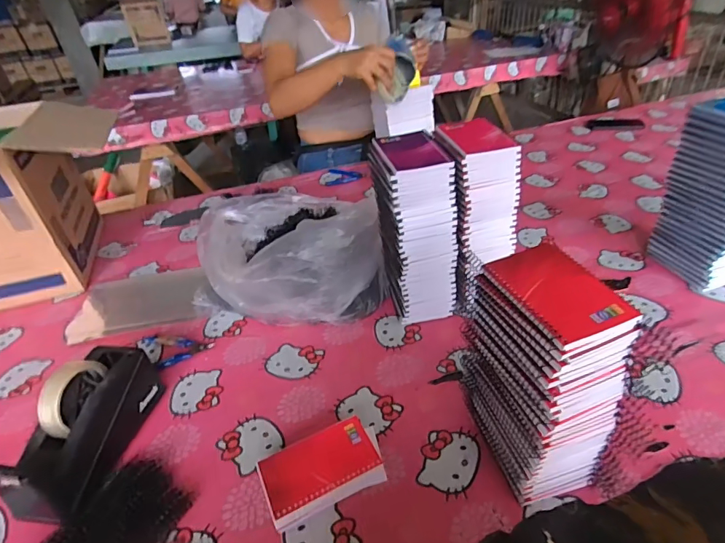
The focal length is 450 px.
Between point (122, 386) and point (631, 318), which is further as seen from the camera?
point (122, 386)

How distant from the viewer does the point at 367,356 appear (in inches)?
28.35

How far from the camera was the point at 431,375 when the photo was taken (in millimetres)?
669

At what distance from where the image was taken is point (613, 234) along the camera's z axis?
0.929 meters

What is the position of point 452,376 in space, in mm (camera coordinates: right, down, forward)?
(136, 158, 659)

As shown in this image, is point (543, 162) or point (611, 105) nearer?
point (543, 162)

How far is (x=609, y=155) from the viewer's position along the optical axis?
1269 millimetres

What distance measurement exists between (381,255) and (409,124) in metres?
0.487

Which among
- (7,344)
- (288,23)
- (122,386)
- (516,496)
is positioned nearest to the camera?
(516,496)

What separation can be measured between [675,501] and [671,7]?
86.33 inches

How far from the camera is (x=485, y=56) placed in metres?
2.558

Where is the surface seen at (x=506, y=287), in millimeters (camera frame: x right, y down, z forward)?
(139, 15, 421)

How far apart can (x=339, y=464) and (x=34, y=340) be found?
2.165 ft

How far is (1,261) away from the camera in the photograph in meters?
0.910

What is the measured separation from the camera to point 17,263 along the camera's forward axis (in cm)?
91.8

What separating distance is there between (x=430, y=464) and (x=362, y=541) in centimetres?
11.9

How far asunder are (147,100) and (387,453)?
7.859 ft

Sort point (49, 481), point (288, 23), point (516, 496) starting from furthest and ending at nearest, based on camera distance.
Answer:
point (288, 23), point (49, 481), point (516, 496)

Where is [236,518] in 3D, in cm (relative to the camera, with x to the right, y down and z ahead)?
(-14.4, 28.8, 53.0)

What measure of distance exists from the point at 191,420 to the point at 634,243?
878 millimetres

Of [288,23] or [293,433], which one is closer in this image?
[293,433]

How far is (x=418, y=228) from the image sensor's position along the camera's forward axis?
64.4cm

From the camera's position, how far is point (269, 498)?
519mm
